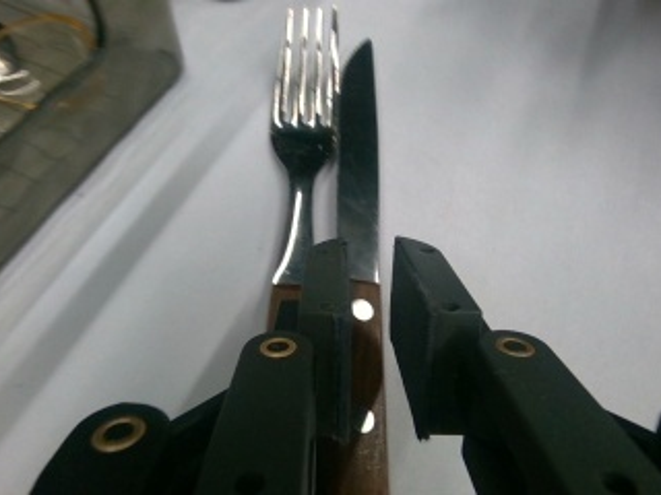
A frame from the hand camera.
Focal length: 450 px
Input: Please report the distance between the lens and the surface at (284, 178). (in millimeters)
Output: That's 149 mm.
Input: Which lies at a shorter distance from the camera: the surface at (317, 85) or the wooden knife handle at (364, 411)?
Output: The wooden knife handle at (364, 411) sits closer.
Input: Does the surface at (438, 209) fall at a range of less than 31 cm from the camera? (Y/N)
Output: Y.
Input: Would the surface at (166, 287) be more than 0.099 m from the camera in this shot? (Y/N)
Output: Y.
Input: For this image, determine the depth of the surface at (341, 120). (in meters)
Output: That's 0.161 m.
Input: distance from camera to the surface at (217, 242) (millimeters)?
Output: About 136 mm.
